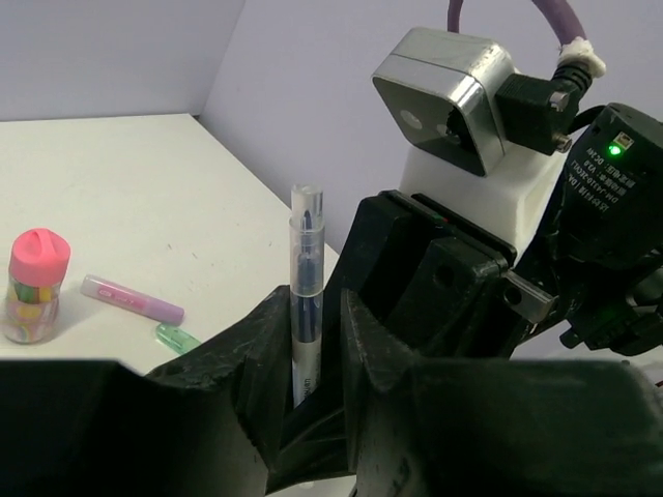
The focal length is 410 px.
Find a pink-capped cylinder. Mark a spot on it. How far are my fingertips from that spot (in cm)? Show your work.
Where the fingertips would meet: pixel (314, 297), depth ~ 14.9 cm
Pink-capped cylinder: pixel (95, 287), depth ~ 46.2 cm
Ahead = object depth - fingertip depth = 46.2 - 14.9 = 31.3 cm
Right of the fingertips ~ -26.4 cm
Down from the fingertips ~ 2.4 cm
Straight-line distance = sqrt(ahead**2 + right**2 + down**2) = sqrt(31.3**2 + (-26.4)**2 + 2.4**2) = 41.0 cm
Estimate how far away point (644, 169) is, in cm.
15.6
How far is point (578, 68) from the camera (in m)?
0.120
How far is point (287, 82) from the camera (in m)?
0.779
